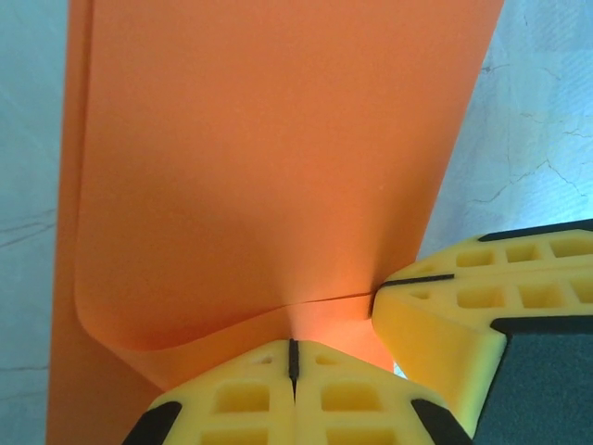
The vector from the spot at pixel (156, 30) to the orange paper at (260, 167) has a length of 3 centimetres.
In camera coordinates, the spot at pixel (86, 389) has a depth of 6 centimetres.
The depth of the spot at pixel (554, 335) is 7 centimetres.
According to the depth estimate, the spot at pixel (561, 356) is 7 centimetres from the camera.
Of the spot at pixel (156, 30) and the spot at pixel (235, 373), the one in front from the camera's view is the spot at pixel (156, 30).
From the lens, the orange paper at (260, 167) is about 7 centimetres away.
